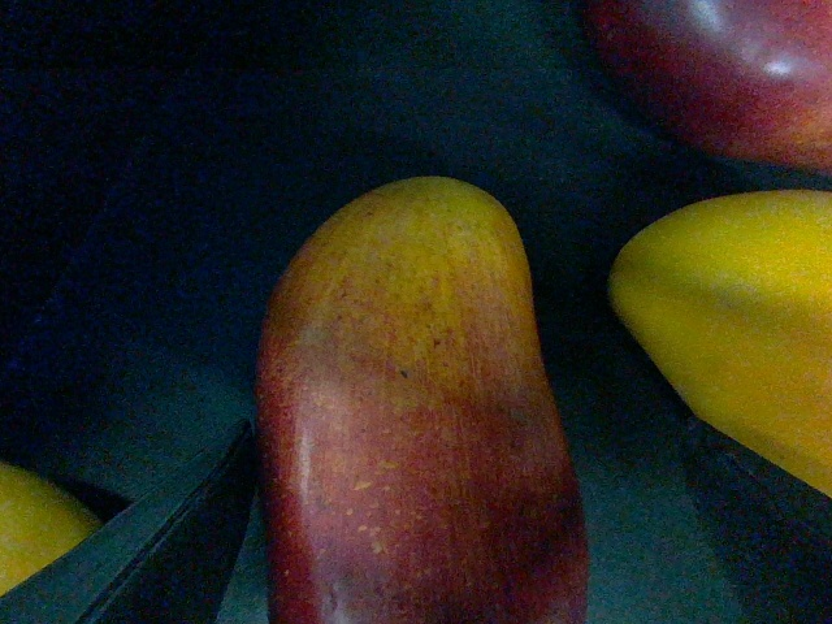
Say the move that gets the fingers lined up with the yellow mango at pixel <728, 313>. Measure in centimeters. You'd go 5.3cm to the right and 2.0cm up.
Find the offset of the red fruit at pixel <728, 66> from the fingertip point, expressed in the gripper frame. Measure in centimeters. Move 5.9cm to the right, 6.1cm up and 4.7cm forward.
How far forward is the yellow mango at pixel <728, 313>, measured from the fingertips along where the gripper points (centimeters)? Looks like 1.2cm.
